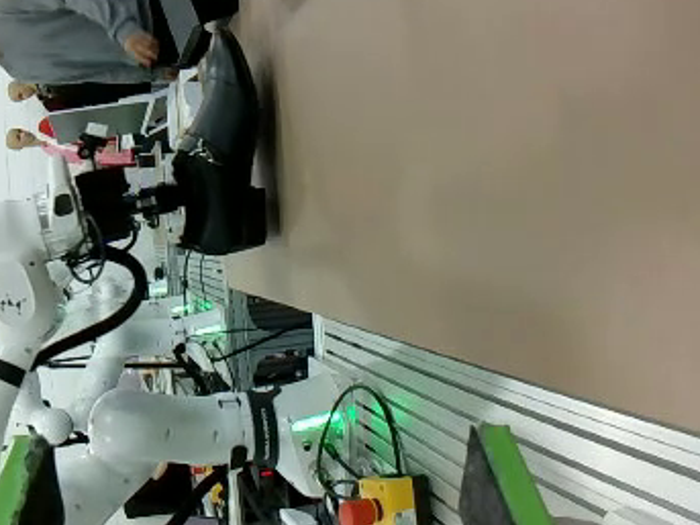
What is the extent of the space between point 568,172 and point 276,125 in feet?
1.880

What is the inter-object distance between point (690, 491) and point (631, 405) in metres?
0.197

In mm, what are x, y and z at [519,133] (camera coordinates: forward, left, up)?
(385, -91, 67)

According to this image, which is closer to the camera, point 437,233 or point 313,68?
point 437,233

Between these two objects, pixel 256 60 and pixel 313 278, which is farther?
pixel 256 60

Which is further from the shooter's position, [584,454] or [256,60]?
[256,60]

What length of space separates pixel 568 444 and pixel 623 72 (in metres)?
0.378

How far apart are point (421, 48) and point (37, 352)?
1.974 feet

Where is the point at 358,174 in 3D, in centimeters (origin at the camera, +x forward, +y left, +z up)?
(63.0, -0.8, 7.5)

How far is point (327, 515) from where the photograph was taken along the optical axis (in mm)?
1168

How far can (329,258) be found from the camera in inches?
28.44

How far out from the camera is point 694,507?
44.5cm

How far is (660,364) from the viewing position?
29.4cm

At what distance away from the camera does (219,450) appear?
107.5cm

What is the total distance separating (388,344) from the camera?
0.961 m

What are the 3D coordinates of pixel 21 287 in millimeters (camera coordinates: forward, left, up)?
(799, 379, -30)

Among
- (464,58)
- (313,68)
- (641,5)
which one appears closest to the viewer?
(641,5)

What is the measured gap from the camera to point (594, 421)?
1.829 feet

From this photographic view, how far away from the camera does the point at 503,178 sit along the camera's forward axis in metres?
0.407

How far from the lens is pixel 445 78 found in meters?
0.457

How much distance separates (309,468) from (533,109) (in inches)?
32.96

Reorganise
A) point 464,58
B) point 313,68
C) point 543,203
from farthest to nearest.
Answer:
point 313,68, point 464,58, point 543,203

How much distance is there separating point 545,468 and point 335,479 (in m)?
0.499
